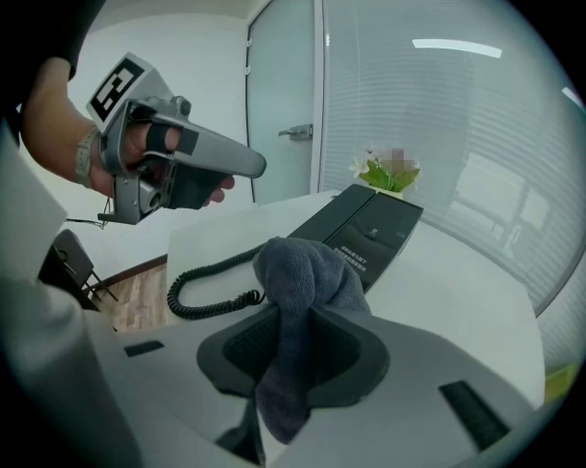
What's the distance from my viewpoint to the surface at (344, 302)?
102 mm
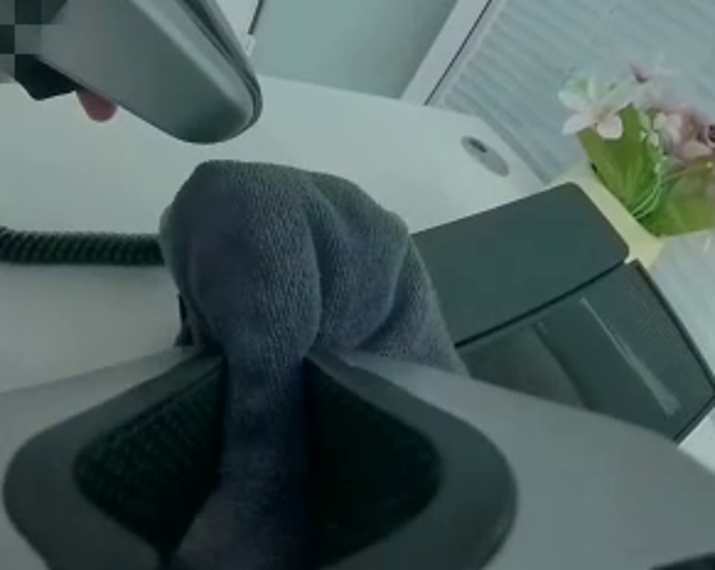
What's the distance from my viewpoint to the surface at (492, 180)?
388 mm
